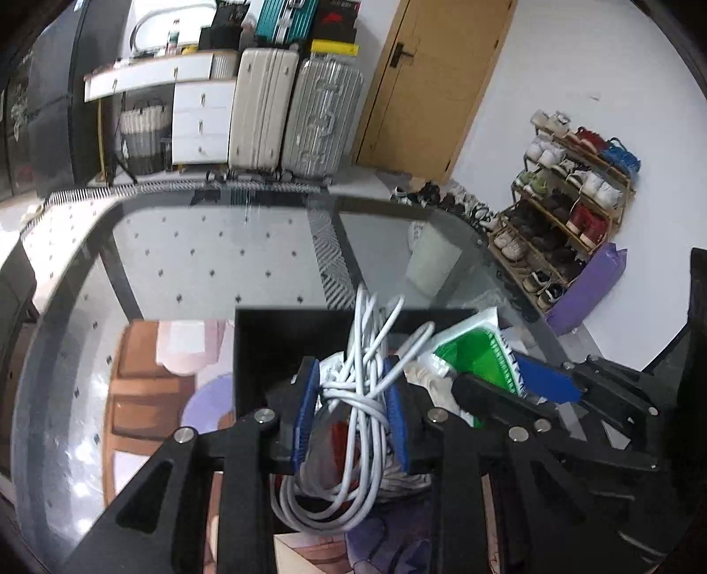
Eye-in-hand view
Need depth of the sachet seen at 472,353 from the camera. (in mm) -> From where the picture was taken, the sachet seen at 472,353 is about 133 mm away.
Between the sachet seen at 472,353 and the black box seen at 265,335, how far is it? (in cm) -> The real-world distance between the black box seen at 265,335 and the sachet seen at 472,353 is approximately 12.1 cm.
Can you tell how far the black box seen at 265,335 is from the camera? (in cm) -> From where the picture was taken, the black box seen at 265,335 is about 16.0 cm away.
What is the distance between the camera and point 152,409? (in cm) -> In this image, the depth of point 152,409 is roughly 14.4 cm.
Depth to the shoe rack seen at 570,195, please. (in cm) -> The estimated depth of the shoe rack seen at 570,195 from the camera is 103.9 cm.
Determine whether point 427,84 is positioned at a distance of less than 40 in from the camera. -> no
